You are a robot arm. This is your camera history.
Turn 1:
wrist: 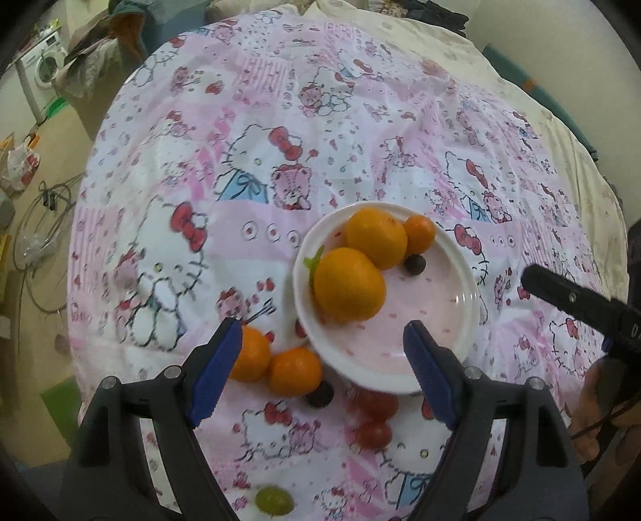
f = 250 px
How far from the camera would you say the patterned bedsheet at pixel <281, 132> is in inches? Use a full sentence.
The range from the camera to the patterned bedsheet at pixel <281, 132> is 11.2 inches.
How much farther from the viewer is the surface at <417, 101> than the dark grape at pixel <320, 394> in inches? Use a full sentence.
The additional distance from the camera to the surface at <417, 101>, beyond the dark grape at pixel <320, 394>, is 8.2 inches.
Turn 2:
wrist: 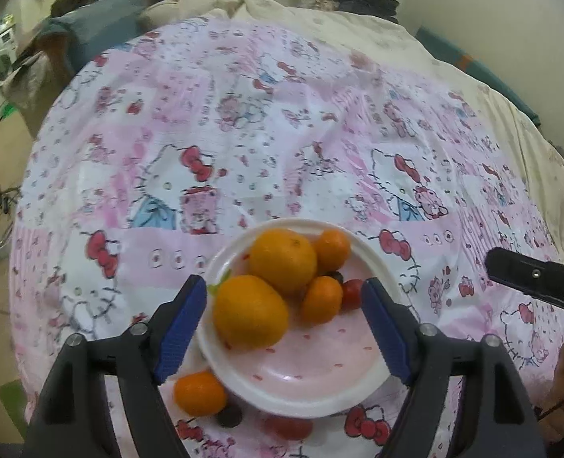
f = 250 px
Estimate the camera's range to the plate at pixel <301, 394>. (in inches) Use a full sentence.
Relative to the camera, the plate at pixel <301, 394> sits at a depth of 7.0 inches.
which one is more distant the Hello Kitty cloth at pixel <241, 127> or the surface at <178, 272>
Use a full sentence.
In terms of distance to the camera, between the Hello Kitty cloth at pixel <241, 127> and the surface at <178, 272> the larger belongs to the Hello Kitty cloth at pixel <241, 127>.
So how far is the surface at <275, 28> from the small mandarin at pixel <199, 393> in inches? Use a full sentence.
As the crow flies, the surface at <275, 28> to the small mandarin at pixel <199, 393> is 30.5 inches.
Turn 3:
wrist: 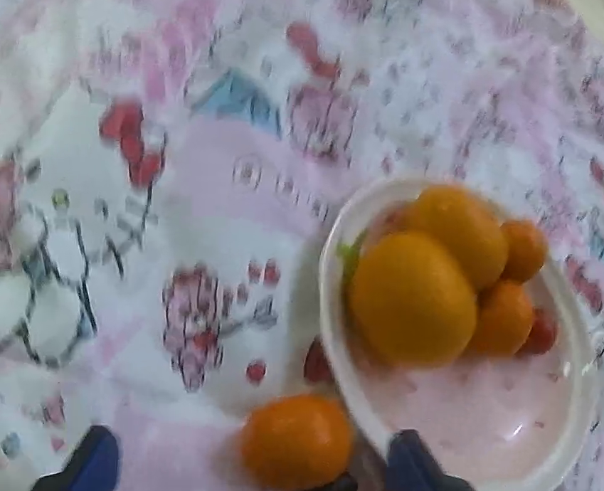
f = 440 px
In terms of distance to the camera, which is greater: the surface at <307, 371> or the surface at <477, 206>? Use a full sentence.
Ranking the surface at <307, 371> and the surface at <477, 206> by depth, the farther comes out as the surface at <477, 206>.
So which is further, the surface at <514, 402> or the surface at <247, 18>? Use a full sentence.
Comparing the surface at <514, 402> with the surface at <247, 18>, the object at greater depth is the surface at <247, 18>.
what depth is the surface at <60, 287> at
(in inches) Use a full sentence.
The distance from the camera to the surface at <60, 287> is 6.1 inches.
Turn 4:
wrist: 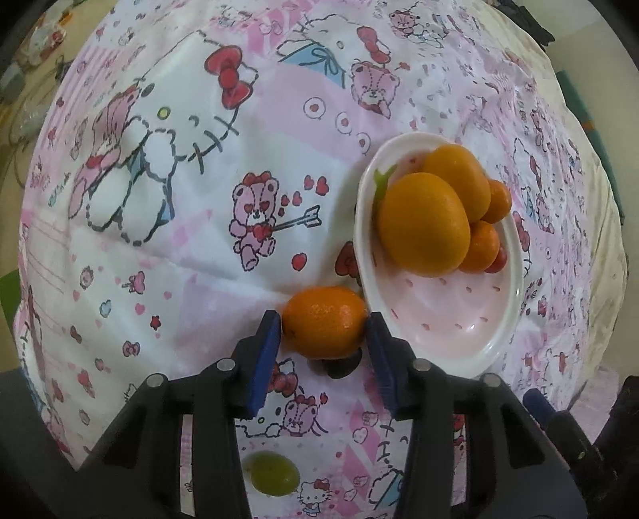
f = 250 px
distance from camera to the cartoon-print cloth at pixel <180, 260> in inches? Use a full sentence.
The distance between the camera and the cartoon-print cloth at pixel <180, 260> comes out to 4.1 inches.
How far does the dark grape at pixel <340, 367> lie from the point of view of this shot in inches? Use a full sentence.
From where the picture was taken, the dark grape at pixel <340, 367> is about 5.2 inches away.
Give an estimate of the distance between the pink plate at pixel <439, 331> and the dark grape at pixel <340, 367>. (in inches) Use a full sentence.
The distance of the pink plate at pixel <439, 331> from the dark grape at pixel <340, 367> is about 3.5 inches.
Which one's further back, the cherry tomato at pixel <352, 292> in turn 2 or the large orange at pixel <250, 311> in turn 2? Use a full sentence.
Of the cherry tomato at pixel <352, 292> in turn 2 and the large orange at pixel <250, 311> in turn 2, the one farther from the camera is the cherry tomato.
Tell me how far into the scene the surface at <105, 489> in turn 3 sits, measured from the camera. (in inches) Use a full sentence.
The surface at <105, 489> in turn 3 appears at a camera distance of 3.3 inches.
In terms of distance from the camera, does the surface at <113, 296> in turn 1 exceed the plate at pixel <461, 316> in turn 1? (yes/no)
no
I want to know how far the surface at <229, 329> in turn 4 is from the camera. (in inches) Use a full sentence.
The image puts the surface at <229, 329> in turn 4 at a depth of 4.5 inches.
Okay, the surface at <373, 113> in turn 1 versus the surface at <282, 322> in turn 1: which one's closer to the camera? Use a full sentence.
Out of the surface at <373, 113> in turn 1 and the surface at <282, 322> in turn 1, closest to the camera is the surface at <282, 322> in turn 1.
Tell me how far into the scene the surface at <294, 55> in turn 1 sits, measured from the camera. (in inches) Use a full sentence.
Measured from the camera, the surface at <294, 55> in turn 1 is 14.1 inches away.
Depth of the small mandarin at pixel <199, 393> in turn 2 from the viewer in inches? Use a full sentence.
The depth of the small mandarin at pixel <199, 393> in turn 2 is 5.8 inches.
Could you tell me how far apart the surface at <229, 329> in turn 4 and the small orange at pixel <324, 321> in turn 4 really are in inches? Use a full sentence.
The distance of the surface at <229, 329> in turn 4 from the small orange at pixel <324, 321> in turn 4 is about 1.9 inches.
